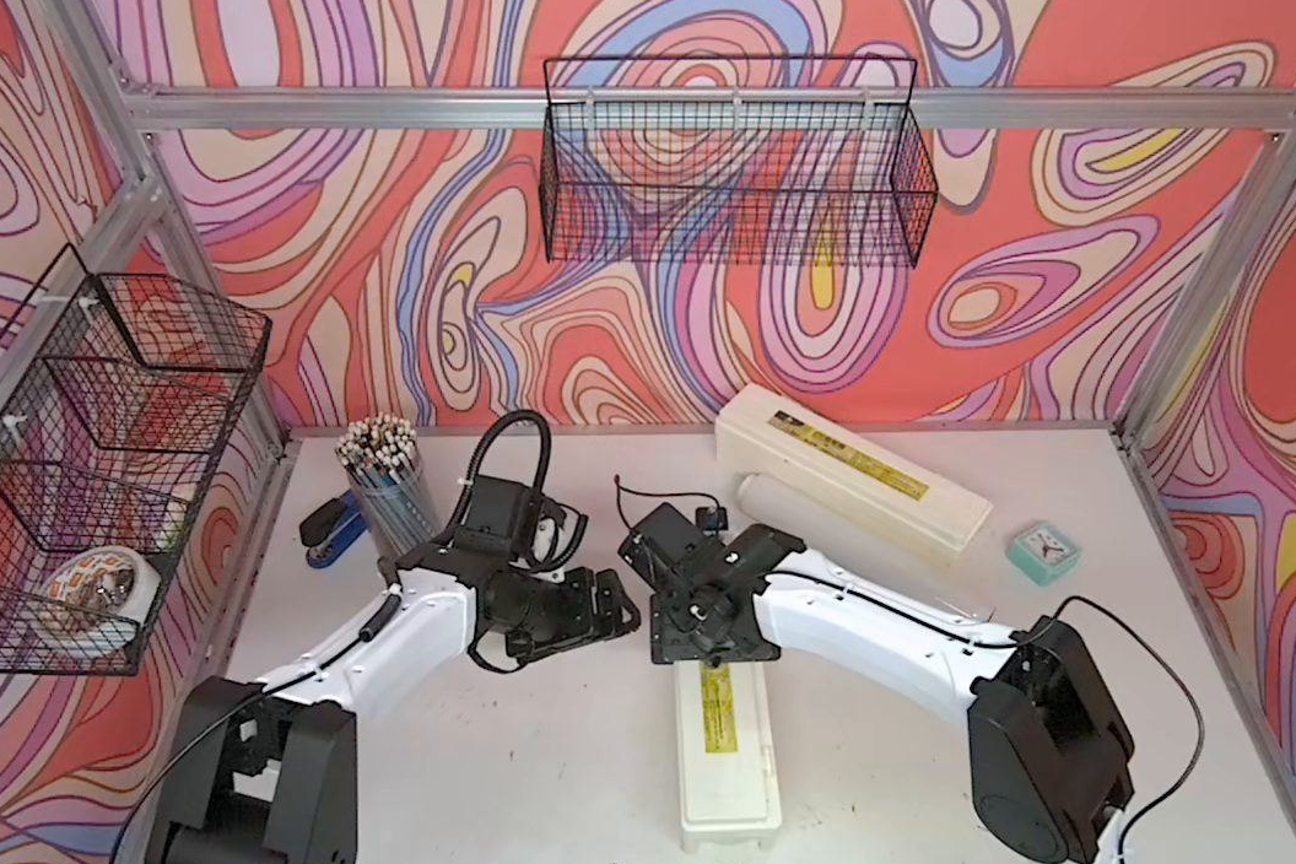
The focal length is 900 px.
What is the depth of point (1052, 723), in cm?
57.1
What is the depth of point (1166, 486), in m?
1.205
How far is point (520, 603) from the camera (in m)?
0.769
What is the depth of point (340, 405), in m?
1.232
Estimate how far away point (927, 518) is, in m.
1.026
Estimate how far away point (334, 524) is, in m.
1.076
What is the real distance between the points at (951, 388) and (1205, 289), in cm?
31.2
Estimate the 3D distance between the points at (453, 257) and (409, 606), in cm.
59.6
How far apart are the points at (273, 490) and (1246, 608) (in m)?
1.211
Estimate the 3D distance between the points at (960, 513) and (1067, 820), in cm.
55.6
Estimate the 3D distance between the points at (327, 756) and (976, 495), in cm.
80.4
